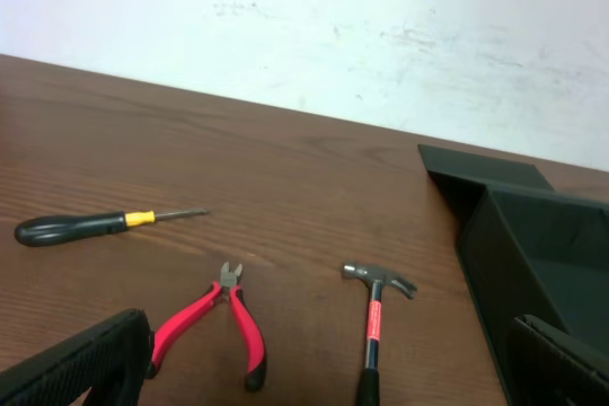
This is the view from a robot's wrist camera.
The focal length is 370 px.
The hammer located at (377, 276) is the destination. Which way should the dark-handled screwdriver located at (43, 231) be pushed: left or right?
A. right
B. left
A
Going sideways, which direction moves the gripper toward the pliers located at (223, 289): right or left?
A. left
B. right
A
Does a forward move of 25 cm take the gripper's fingertips past the dark-handled screwdriver located at (43, 231)?
A. Yes
B. No
A
